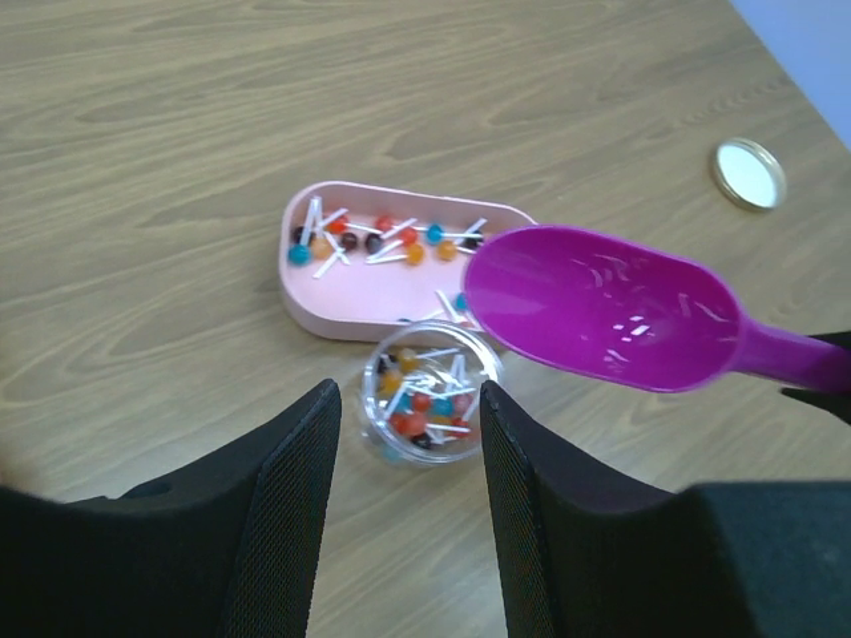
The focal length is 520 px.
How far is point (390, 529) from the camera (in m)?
0.324
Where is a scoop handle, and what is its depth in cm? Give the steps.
Position in the image: (781, 355)
Edges: (790, 383), (804, 336)
Size in pixels = sqrt((804 - 790)^2 + (383 - 336)^2) = 49 px
Physical size: about 2.2 cm
Distance = focal length * physical size / size in pixels = 520 * 2.2 / 49 = 23.3 cm
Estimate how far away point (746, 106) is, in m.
0.589
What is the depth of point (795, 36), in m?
0.641
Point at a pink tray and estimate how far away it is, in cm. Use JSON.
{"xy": [359, 302], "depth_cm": 36.9}
